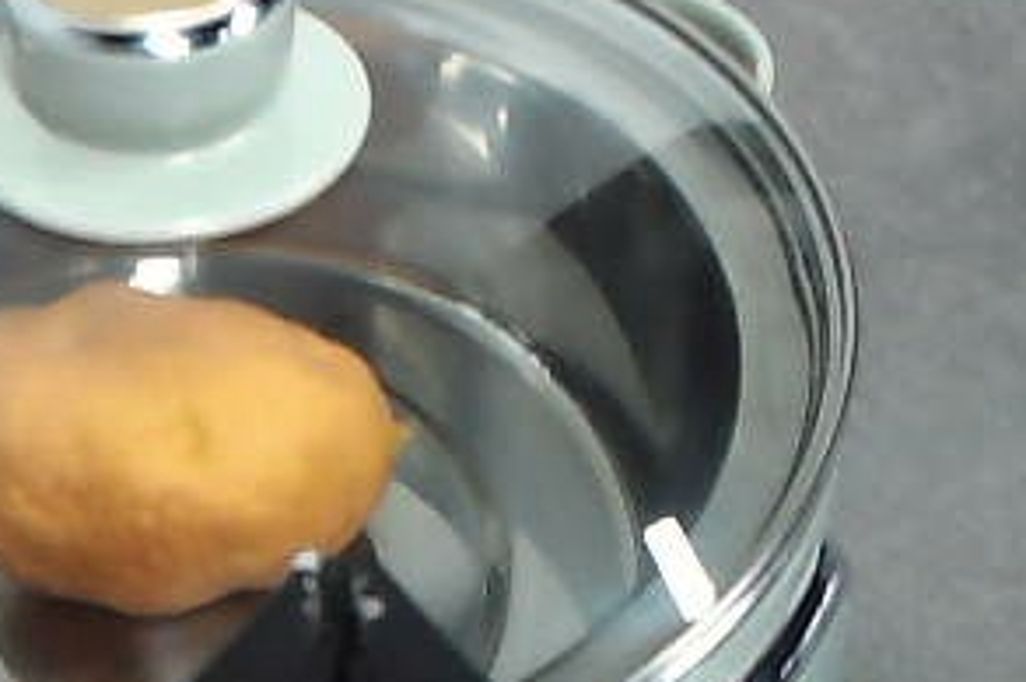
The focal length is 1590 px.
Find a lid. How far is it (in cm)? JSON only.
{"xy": [572, 243], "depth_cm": 32.7}
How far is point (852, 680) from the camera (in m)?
0.37
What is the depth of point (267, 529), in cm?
25.0
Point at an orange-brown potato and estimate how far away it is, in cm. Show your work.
Pixel: (138, 445)
Edges: (142, 614), (186, 299)
Size in pixels = sqrt((186 - 142)**2 + (614 - 299)**2) = 318 px
Physical size ~ 5.2 cm
Depth = focal length * physical size / size in pixels = 1590 * 5.2 / 318 = 26.0 cm
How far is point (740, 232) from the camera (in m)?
0.28
